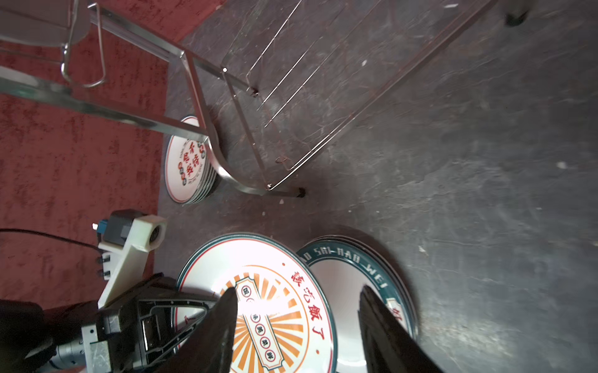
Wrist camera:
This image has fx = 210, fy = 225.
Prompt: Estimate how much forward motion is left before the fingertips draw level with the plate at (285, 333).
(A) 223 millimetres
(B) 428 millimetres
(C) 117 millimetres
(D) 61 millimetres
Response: D

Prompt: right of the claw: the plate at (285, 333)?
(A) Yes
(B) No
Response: B

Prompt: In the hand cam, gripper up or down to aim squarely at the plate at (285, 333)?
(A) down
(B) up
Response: A

